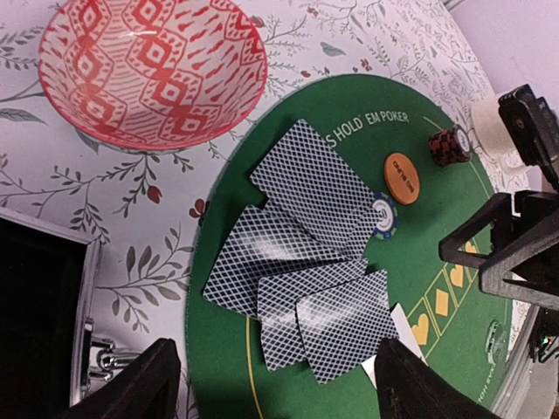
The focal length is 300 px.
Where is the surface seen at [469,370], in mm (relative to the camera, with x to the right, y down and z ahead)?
(231, 198, 268)

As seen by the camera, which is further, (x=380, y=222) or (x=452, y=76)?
(x=452, y=76)

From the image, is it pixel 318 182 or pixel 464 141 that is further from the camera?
pixel 464 141

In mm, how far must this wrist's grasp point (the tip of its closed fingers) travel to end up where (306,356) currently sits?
92

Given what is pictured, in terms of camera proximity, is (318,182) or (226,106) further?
(318,182)

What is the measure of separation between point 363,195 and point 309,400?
0.505ft

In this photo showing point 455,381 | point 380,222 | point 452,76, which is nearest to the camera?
point 380,222

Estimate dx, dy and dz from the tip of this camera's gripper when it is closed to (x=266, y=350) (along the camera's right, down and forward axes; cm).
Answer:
(-0.6, 3.5, 6.9)

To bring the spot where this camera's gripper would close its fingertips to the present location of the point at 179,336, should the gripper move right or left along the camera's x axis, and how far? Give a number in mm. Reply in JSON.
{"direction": "left", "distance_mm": 55}

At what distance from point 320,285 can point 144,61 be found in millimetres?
182

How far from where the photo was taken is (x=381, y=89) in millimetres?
282

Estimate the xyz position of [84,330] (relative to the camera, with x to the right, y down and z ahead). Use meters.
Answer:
(-0.083, 0.054, 0.102)

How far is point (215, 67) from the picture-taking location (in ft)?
0.557

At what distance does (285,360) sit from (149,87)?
187mm

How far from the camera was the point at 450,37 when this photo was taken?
0.472 m

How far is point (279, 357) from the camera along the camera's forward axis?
16.5 centimetres

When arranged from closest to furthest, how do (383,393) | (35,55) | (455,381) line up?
(383,393) < (35,55) < (455,381)

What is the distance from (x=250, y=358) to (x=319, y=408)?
6.9 centimetres

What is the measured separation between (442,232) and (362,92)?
0.165 metres

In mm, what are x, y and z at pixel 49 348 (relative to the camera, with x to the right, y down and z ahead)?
(-95, 60, 89)

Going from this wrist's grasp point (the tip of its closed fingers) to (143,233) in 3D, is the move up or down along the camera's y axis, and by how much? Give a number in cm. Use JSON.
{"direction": "up", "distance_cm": 3.6}

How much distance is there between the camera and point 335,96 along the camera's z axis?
0.245m

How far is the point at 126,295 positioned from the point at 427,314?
0.251 m

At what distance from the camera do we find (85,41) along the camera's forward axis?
0.412ft

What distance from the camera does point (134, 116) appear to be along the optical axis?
0.153m

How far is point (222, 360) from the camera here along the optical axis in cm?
15.4

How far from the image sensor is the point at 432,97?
1.129 ft
